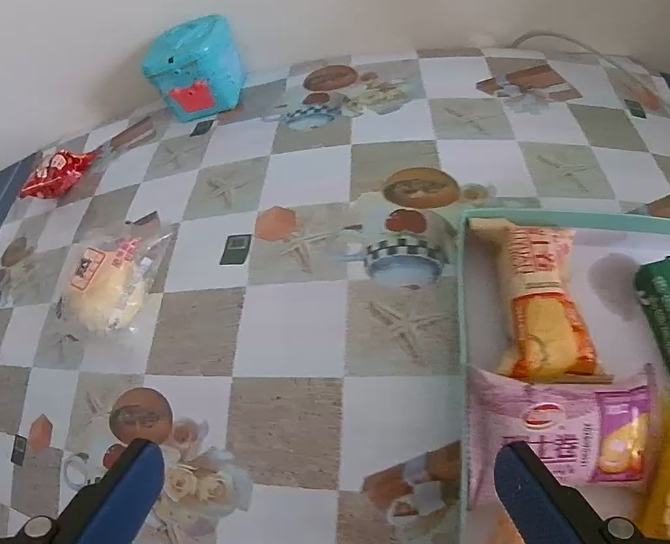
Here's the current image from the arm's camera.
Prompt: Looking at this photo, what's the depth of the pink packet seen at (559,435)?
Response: 137 millimeters

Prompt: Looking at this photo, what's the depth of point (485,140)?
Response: 287 millimeters

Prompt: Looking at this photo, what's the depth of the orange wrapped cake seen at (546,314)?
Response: 169 millimeters

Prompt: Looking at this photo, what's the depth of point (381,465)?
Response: 184 millimeters

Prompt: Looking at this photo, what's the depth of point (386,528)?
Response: 166 millimeters

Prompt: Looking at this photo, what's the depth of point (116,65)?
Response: 381 millimeters

